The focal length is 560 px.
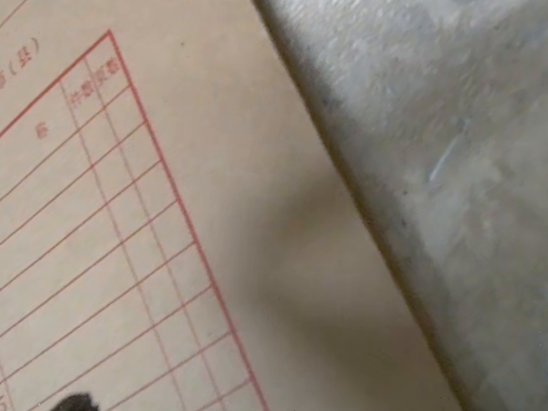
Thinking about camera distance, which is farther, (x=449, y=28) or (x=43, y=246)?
(x=43, y=246)

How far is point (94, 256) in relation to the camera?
0.508 ft

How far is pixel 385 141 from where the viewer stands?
0.115 meters

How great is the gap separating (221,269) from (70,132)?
2.29 inches

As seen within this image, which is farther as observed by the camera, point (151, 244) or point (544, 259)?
point (151, 244)

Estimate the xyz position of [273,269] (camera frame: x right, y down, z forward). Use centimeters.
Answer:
(0.1, 1.2, 12.8)

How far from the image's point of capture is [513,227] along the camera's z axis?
10.4 cm

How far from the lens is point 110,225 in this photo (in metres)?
0.152

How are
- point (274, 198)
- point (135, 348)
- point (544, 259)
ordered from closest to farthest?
point (544, 259) → point (274, 198) → point (135, 348)

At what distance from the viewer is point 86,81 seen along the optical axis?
0.155 m

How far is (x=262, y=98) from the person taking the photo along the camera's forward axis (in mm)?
127

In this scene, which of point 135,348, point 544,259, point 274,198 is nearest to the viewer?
point 544,259

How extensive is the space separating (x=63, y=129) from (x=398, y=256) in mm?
98

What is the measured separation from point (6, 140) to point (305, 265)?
0.101 metres

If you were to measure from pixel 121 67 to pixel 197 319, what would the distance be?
0.205ft

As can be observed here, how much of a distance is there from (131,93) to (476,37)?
0.286 ft

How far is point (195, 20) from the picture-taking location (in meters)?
0.135

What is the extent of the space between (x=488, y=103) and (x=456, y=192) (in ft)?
0.057

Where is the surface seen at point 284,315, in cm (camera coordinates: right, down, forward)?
(0.3, 2.1, 12.7)

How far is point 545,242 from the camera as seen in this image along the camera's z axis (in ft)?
0.332

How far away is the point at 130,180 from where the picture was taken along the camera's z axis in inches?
5.83

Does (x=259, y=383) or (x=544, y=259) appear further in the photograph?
(x=259, y=383)

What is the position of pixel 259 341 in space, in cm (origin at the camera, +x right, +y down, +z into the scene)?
(-0.2, 2.7, 13.0)
